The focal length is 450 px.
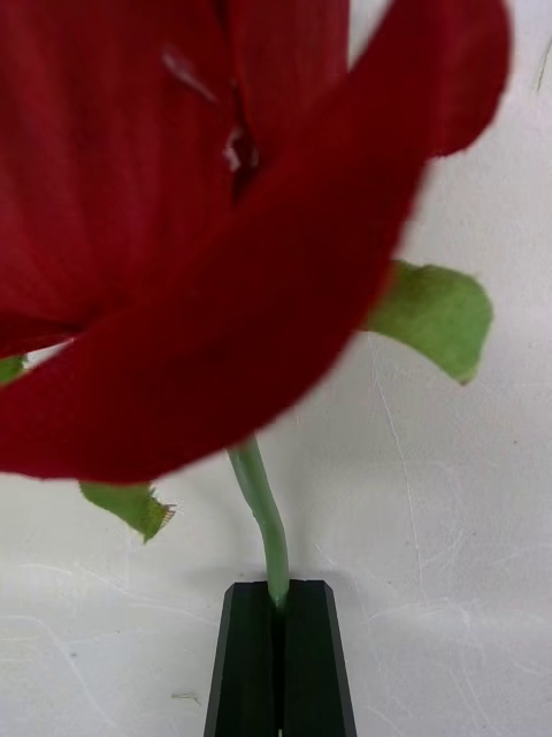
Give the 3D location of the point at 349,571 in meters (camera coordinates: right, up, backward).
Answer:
(0.018, -0.045, -0.100)

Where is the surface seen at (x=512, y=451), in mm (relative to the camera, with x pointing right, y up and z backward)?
(50, -17, -92)

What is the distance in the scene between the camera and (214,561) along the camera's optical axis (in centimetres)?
10.2

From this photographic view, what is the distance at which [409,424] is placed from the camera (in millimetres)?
93

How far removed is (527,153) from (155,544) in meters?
0.11

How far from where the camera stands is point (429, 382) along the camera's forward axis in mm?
93

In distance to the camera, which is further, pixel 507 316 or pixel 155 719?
pixel 155 719

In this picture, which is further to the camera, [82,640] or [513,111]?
[82,640]

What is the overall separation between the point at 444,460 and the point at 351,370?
0.088 feet

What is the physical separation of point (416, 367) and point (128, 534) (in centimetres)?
7.5

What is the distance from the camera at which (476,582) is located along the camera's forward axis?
9.8 centimetres

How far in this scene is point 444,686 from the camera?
104 millimetres

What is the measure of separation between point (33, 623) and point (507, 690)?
11.5 cm

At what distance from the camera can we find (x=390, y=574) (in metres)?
0.10

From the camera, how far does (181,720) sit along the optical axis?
0.11m

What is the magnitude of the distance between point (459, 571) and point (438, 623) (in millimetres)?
14

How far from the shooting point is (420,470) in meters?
0.10

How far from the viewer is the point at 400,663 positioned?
4.10 inches

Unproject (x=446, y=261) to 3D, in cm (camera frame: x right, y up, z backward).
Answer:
(3.5, 2.1, -8.9)

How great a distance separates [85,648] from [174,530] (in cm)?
4.0

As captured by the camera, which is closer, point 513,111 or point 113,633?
point 513,111
